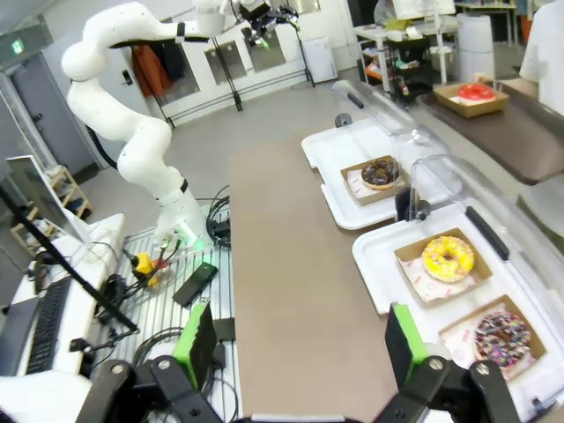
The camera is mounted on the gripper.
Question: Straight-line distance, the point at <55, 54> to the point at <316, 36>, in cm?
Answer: 348.9 centimeters

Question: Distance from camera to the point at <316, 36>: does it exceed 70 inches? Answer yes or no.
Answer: Yes

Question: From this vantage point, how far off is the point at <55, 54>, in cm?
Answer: 299.7 centimeters

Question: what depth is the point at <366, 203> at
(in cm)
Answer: 70.1 centimeters

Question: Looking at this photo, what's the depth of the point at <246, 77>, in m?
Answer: 3.977 meters

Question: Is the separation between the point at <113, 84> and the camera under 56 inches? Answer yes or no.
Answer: No

